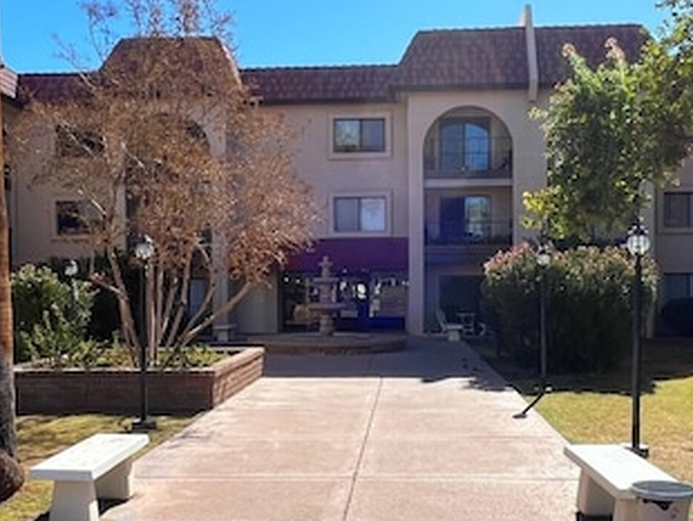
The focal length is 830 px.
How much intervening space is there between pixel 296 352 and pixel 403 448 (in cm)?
1495

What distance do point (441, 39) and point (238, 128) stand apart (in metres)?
17.1

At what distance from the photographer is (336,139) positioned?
1253 inches

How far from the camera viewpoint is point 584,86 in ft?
26.9

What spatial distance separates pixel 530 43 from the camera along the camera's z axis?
99.0 feet

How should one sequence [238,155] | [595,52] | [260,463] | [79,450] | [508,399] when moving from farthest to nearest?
1. [595,52]
2. [238,155]
3. [508,399]
4. [260,463]
5. [79,450]

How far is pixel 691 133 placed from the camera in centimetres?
810

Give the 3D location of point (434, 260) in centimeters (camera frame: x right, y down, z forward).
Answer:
(341, 3, 3198)

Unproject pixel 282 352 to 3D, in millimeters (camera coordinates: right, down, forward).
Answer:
(-1933, 2801, 24904)

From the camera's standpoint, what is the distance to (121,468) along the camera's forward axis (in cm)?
760

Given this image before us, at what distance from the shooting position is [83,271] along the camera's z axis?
28318 millimetres

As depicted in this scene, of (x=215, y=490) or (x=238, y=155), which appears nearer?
(x=215, y=490)

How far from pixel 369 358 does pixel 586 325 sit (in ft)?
21.1

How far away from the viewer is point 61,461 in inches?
268

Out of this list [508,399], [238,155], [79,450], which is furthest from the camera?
[238,155]

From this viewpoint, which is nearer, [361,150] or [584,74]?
[584,74]

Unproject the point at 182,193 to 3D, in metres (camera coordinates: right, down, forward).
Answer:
(-2.85, -1.14, 14.42)

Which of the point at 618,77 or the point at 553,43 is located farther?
the point at 553,43

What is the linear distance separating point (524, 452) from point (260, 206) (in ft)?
26.1

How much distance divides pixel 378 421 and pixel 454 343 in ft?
52.7

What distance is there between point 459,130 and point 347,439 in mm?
23343

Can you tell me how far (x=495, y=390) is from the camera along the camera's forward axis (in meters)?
15.8

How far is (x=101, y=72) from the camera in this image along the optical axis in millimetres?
15028
